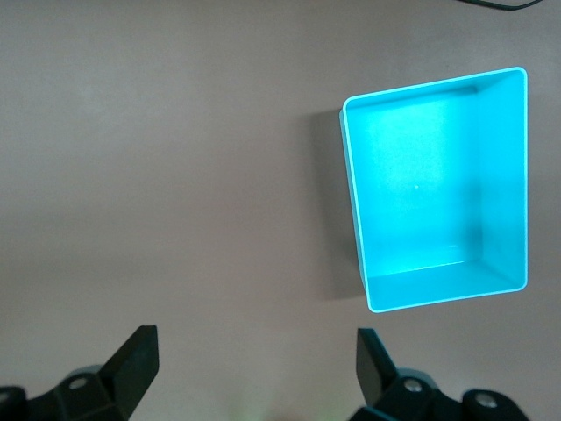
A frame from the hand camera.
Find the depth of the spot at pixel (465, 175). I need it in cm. Approximately 56.2 cm
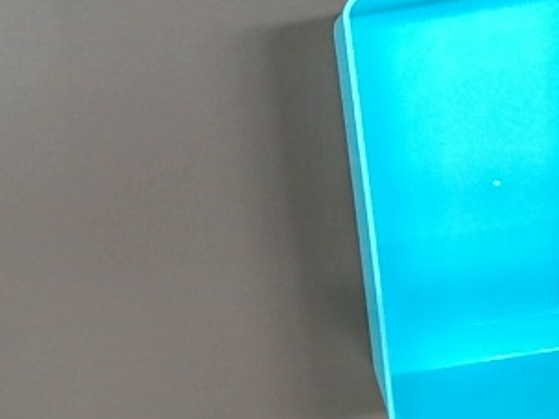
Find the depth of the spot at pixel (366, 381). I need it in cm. Approximately 61.0 cm
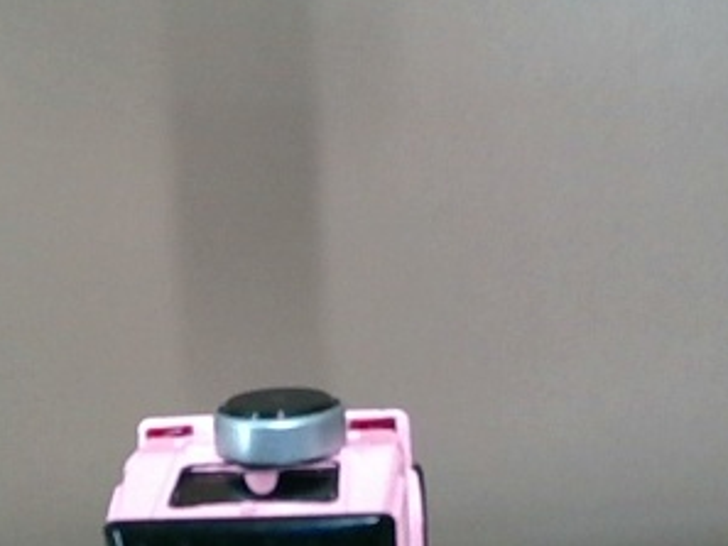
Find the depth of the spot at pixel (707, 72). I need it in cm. Approximately 34.6 cm
